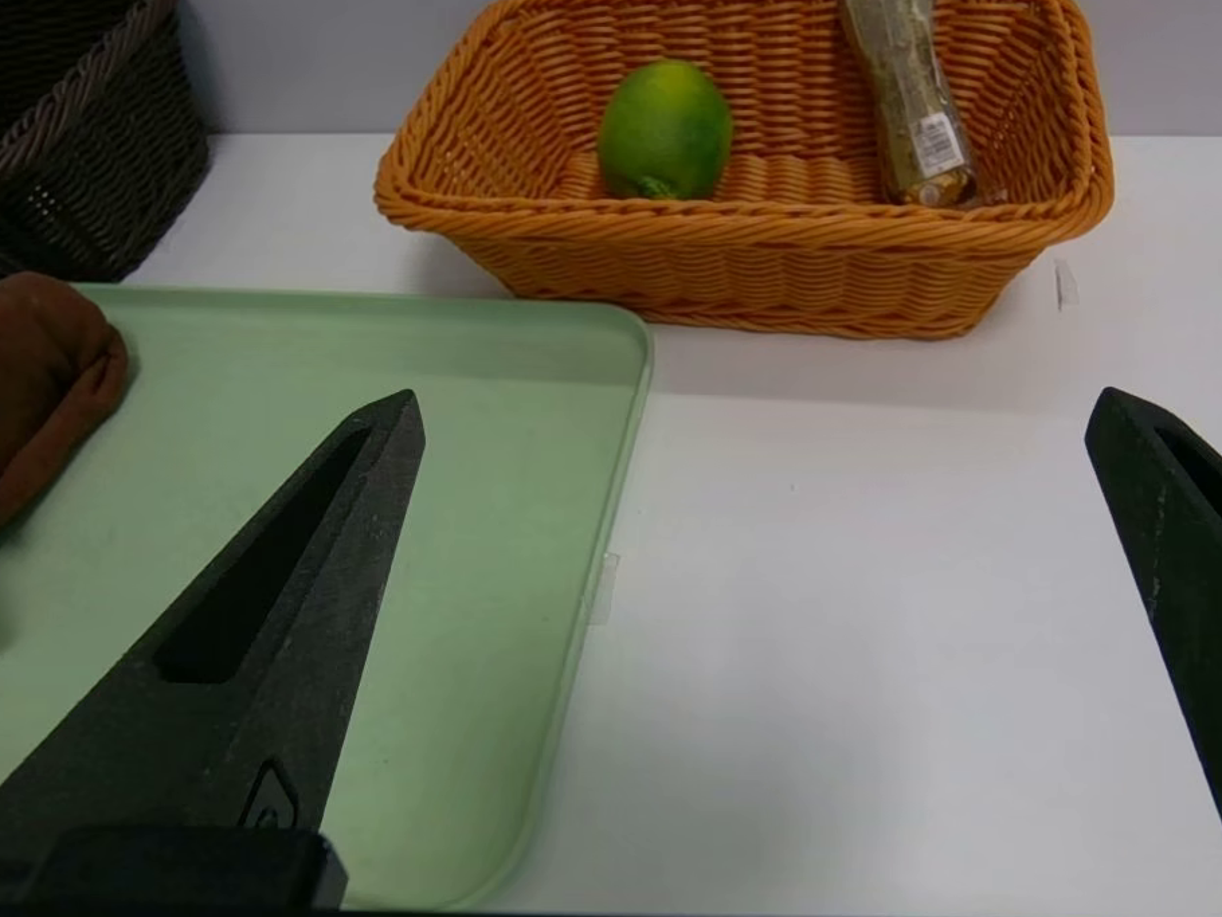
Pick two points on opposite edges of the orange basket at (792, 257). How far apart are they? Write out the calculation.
True span ≈ 29.6 cm
Edges: (378, 168), (1109, 156)
Span in pixels = √((1109 - 378)² + (168 - 156)²) = 731 px
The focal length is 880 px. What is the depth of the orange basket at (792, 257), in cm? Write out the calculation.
Distance = focal length × true span / span in pixels = 880 × 29.6 / 731 = 35.6 cm
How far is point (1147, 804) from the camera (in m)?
0.265
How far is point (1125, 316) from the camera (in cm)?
40.0
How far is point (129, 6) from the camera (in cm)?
49.6
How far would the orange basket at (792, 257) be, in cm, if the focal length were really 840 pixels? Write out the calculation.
Distance = focal length × true span / span in pixels = 840 × 29.6 / 731 = 34.0 cm
